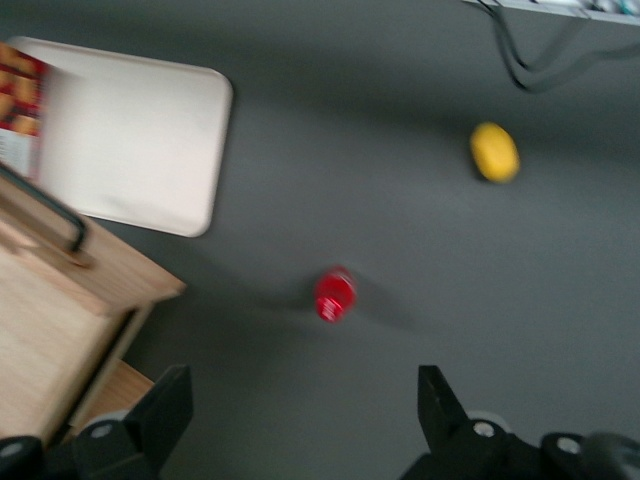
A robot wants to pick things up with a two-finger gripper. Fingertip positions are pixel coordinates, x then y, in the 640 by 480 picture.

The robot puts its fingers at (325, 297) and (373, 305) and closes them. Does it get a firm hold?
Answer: No

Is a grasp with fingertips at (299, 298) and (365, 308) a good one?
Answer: Yes

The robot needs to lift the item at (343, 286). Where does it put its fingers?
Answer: [[308, 295], [356, 304]]

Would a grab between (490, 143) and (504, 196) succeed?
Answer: No

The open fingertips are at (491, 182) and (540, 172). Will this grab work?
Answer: No

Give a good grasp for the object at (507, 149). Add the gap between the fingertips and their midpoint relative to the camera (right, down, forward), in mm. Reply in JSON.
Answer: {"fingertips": [[467, 137], [505, 180]], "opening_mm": 86, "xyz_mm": [241, -122, 571]}

